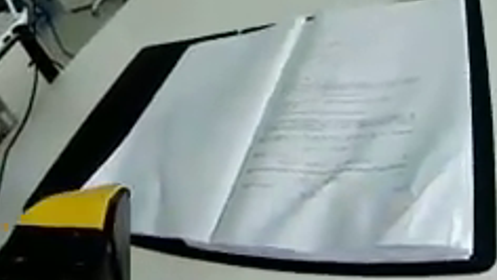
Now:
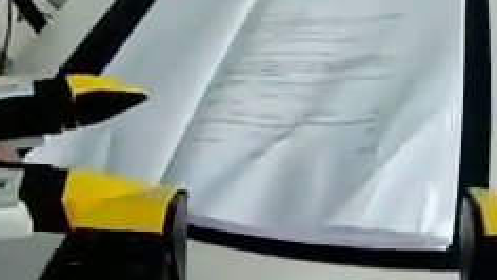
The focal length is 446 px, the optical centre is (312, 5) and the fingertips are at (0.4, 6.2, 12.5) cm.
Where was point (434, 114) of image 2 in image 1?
[453, 159]
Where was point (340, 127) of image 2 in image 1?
[376, 172]
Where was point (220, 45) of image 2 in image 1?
[257, 104]
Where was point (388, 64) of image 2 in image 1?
[411, 120]
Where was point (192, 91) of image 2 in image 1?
[237, 145]
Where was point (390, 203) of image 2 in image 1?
[426, 227]
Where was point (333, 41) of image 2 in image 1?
[362, 102]
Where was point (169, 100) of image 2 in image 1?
[216, 152]
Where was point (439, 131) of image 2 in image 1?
[457, 172]
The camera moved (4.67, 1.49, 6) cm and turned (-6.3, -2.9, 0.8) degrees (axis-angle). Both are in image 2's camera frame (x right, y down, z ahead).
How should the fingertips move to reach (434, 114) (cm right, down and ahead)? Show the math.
Match in image 1: (453, 159)
Lens distortion: too large to triangulate
Depth by eye ≈ 22.0 cm
Right of the camera ≈ 6.3 cm
Down from the camera ≈ 5.7 cm
From the fingertips = (right, down, depth) − fingertips = (6.3, 5.7, 22.0) − (0.4, 6.2, 12.5) = (5.9, -0.5, 9.5) cm
Would closing now pinch that exact spot? no
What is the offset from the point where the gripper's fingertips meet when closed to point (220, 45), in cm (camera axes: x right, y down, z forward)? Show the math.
Match in image 1: (257, 104)
Lens distortion: small
Corrected for the turn = (257, 104) rotated by (6.3, 2.9, -0.8) degrees = (282, 54)
Shift in x = 282 − 220 = 62 px
Pixels from centre = 282 − 312 = -30 px
Depth = (focal length × move right − pixels from centre × move ahead) ÷ shift = (446 × 4.67 − (-30) × 6) ÷ 62 = (2082.82 − (-180)) ÷ 62 = 2262.82 ÷ 62 = 36.5 cm
Right of the camera ≈ -7.7 cm
Down from the camera ≈ 3.3 cm
From the fingertips = (right, down, depth) − fingertips = (-7.7, 3.3, 36.5) − (0.4, 6.2, 12.5) = (-8.1, -2.9, 24.0) cm
Would closing now pinch that exact spot? no
